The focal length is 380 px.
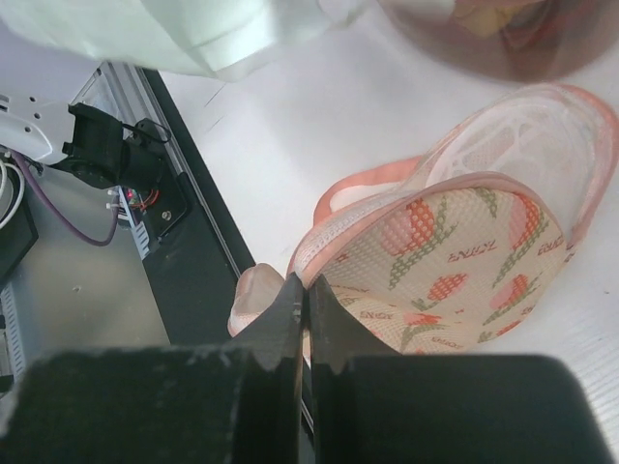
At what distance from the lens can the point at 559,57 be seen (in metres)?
0.32

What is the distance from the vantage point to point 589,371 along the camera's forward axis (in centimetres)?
28.4

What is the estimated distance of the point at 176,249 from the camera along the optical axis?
1.705 ft

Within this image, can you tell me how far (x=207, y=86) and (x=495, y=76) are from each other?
38.9 cm

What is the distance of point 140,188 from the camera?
1.767 ft

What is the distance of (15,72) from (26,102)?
1.206ft

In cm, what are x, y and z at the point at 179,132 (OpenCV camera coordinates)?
(-19.8, -15.8, 56.8)

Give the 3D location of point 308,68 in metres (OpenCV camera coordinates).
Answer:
(-0.003, -0.209, 0.465)

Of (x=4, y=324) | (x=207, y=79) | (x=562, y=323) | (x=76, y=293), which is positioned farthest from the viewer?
(x=4, y=324)

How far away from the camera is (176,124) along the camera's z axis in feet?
1.89

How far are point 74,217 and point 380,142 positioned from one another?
57.0 cm

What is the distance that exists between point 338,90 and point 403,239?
336 mm

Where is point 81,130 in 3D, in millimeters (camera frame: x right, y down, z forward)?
(-269, -126, 439)

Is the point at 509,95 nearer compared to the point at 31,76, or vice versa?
the point at 509,95

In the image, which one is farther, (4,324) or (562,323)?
(4,324)

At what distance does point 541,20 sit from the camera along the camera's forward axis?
29.2 cm

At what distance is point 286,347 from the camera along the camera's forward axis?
0.08 meters

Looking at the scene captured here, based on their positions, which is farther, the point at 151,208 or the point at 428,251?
the point at 151,208

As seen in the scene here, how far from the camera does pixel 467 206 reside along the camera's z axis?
154 millimetres

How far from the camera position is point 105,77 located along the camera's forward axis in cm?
69.6

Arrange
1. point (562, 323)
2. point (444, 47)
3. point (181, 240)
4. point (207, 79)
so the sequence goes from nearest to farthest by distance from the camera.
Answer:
1. point (562, 323)
2. point (444, 47)
3. point (181, 240)
4. point (207, 79)

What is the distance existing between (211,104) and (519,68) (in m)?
0.39

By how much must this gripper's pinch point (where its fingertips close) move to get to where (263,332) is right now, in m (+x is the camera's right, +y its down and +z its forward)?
(-0.010, 0.005, -0.061)

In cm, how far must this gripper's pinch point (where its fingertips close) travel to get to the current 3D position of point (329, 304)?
4.1

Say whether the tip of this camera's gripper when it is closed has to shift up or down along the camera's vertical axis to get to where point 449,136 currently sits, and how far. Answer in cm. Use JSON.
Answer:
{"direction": "up", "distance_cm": 11.3}

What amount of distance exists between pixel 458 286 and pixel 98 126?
17.90 inches

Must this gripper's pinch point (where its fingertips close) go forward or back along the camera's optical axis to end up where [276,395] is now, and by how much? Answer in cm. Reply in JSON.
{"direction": "back", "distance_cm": 10.3}
